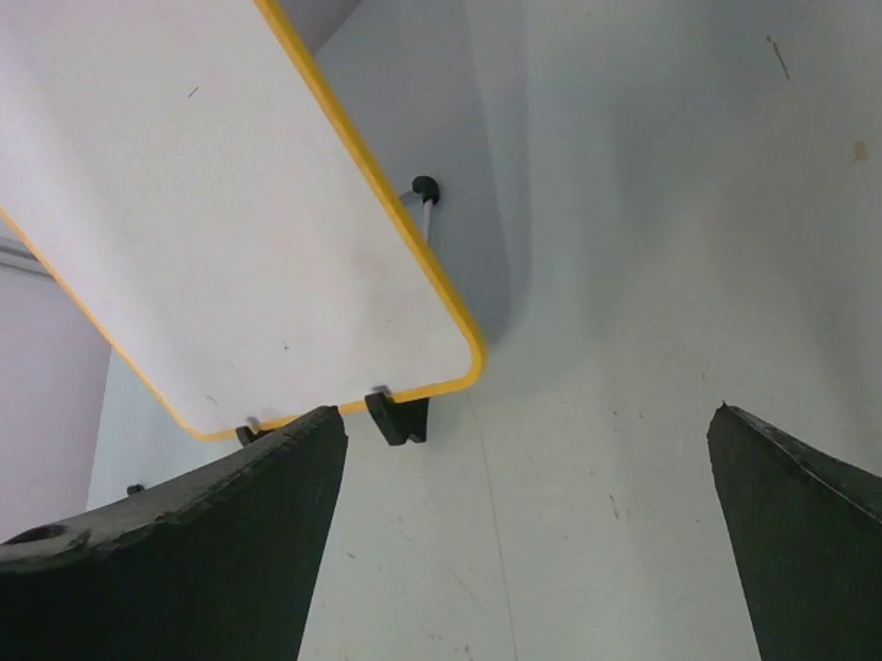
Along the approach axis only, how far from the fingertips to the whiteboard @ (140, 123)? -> 19.4 cm
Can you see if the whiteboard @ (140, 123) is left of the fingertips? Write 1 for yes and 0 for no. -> 1
